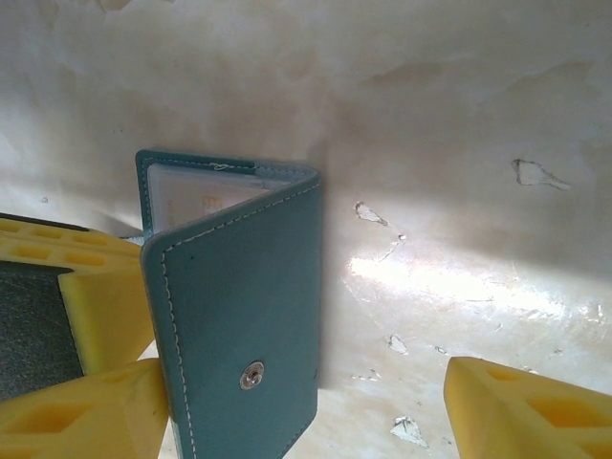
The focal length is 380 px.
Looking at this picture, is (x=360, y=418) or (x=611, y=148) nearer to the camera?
(x=611, y=148)

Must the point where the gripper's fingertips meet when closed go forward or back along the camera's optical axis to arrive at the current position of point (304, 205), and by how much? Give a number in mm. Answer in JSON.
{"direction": "forward", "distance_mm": 28}

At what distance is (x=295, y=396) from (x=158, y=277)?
0.294 feet

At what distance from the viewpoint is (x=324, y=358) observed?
164mm

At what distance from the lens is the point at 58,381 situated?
0.091 m

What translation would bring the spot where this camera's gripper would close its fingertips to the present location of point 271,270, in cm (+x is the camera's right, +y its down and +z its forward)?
(-1.1, -2.5, 1.7)

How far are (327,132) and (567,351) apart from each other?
108 millimetres

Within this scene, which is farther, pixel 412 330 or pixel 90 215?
pixel 90 215

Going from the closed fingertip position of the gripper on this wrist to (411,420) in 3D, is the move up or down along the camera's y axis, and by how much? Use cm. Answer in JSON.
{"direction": "down", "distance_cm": 4.3}

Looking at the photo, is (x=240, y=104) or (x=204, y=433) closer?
(x=204, y=433)

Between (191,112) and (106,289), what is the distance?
82mm

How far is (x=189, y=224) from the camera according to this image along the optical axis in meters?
0.081

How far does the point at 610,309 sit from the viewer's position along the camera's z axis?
0.373 ft

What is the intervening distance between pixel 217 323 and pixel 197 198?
0.070 meters

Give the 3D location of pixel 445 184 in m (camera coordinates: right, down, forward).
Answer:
(0.045, -0.016, 0.121)

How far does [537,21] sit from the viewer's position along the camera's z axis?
0.321ft

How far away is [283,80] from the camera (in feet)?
0.427

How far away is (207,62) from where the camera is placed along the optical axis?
0.456ft

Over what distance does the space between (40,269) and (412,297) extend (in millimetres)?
115

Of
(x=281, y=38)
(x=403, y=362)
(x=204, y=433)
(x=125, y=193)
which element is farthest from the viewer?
(x=125, y=193)

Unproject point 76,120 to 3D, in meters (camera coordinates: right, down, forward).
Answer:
(-0.108, -0.053, 0.175)

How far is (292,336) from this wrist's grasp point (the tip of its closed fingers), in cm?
3.7

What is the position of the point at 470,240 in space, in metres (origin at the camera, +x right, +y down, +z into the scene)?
(0.054, 0.002, 0.123)

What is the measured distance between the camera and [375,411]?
16.3cm

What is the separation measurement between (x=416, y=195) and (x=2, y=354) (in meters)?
0.120

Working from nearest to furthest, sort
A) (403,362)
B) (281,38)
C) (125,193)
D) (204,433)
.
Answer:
(204,433) < (281,38) < (403,362) < (125,193)

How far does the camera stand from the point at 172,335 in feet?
0.266
